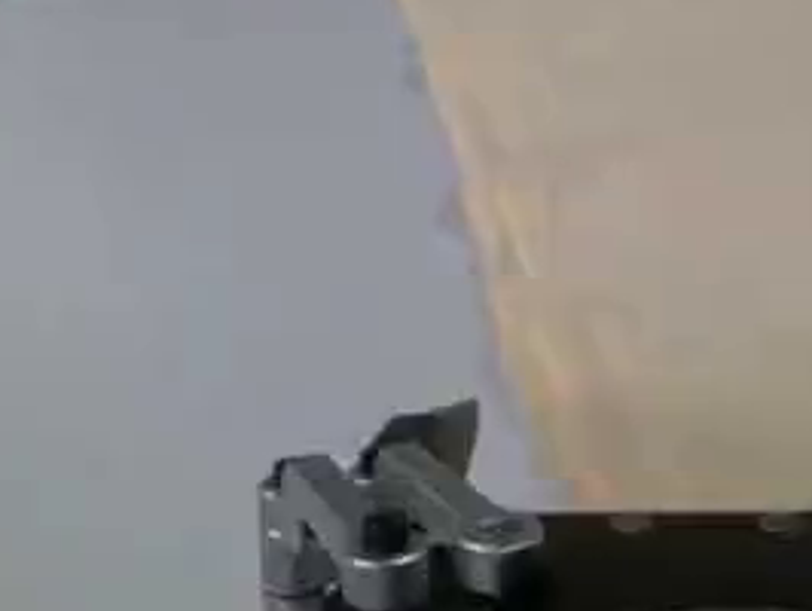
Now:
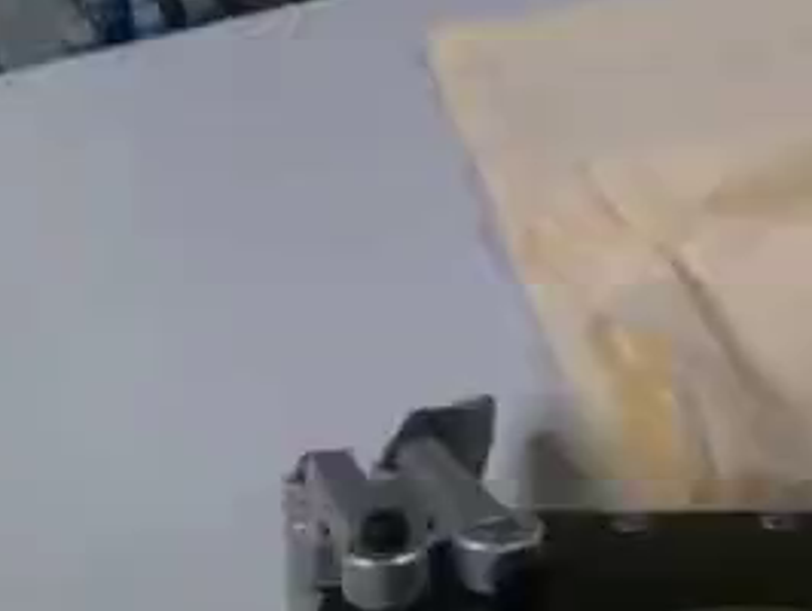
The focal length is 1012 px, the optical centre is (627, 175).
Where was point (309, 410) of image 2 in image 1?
[231, 233]
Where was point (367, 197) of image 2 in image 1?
[288, 94]
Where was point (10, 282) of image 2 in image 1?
[10, 146]
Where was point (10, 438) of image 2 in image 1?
[15, 247]
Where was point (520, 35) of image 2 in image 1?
out of view
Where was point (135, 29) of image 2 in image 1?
out of view
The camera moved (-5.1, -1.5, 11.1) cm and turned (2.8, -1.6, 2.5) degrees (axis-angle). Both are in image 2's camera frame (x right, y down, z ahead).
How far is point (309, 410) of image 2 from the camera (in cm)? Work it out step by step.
In image 1: (231, 233)
Lens distortion: small
With the camera's turn undone = (231, 233) rotated by (-2.8, 1.6, -2.5) degrees = (266, 298)
Disparity in y = 298 − 410 = -112 px
Pixels from centre = 298 − 175 = 123 px
Depth = (focal length × move down − pixels from centre × move ahead) / disparity = (1012 × (-1.5) − 123 × 11.1) / (-112) = (-1518 − 1365.3) / (-112) = -2883.3 / (-112) = 25.7 cm
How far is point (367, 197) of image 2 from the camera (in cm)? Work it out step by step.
In image 1: (288, 94)
Lens distortion: small
With the camera's turn undone = (288, 94) rotated by (-2.8, 1.6, -2.5) degrees = (318, 158)
Disparity in x = 318 − 367 = -49 px
Pixels from centre = 318 − 627 = -309 px
Depth = (focal length × move right − pixels from centre × move ahead) / disparity = (1012 × (-5.1) − (-309) × 11.1) / (-49) = (-5161.2 − (-3429.9)) / (-49) = -1731.3 / (-49) = 35.3 cm
